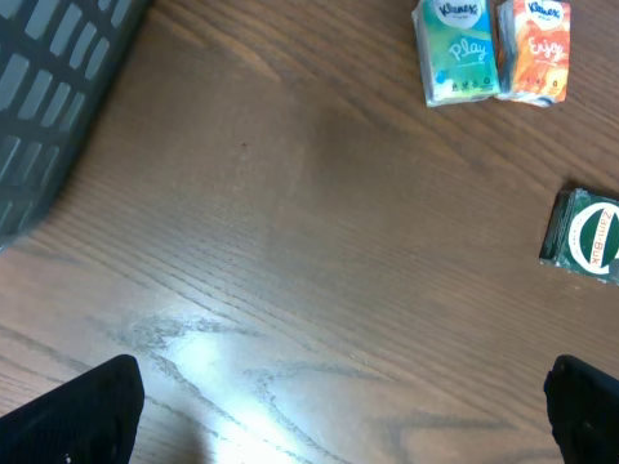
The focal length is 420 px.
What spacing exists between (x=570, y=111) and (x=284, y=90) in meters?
0.235

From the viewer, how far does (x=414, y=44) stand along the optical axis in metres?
0.322

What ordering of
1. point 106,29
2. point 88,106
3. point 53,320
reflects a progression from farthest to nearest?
point 53,320
point 88,106
point 106,29

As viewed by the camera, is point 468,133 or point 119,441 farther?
point 468,133

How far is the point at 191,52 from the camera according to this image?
1.039 feet

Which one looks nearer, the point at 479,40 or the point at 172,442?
the point at 479,40

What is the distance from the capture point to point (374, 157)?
1.062 ft

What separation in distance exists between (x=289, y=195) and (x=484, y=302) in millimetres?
179

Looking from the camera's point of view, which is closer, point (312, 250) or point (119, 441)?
point (119, 441)

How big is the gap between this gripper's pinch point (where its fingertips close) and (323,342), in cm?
23.7

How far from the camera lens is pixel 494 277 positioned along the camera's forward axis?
1.083ft

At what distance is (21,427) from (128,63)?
30.5 centimetres

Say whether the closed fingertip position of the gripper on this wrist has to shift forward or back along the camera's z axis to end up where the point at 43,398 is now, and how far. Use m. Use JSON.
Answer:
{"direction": "back", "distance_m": 0.021}

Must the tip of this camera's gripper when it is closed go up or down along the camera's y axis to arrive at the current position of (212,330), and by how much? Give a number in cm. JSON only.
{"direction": "down", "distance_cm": 4.1}

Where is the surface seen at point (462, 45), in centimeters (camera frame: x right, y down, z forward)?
(11.0, -13.4, 29.2)

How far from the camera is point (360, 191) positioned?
0.324 meters

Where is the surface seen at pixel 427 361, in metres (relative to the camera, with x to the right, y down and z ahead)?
(0.095, 0.104, 0.330)

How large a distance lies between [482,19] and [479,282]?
0.200 m

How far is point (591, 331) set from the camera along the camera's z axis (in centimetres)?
33.5

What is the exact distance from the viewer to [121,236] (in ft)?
1.046

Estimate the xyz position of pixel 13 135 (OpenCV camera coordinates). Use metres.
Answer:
(-0.146, -0.048, 0.218)

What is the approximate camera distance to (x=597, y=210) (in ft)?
1.008

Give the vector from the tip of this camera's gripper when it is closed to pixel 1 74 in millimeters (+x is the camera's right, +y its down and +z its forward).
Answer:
(-138, -102, 94)

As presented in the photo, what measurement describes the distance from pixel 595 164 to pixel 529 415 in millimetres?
218

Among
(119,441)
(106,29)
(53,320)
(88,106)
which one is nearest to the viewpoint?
(119,441)

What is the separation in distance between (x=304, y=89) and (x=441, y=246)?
0.162 metres

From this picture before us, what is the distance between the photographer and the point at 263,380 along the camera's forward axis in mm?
326
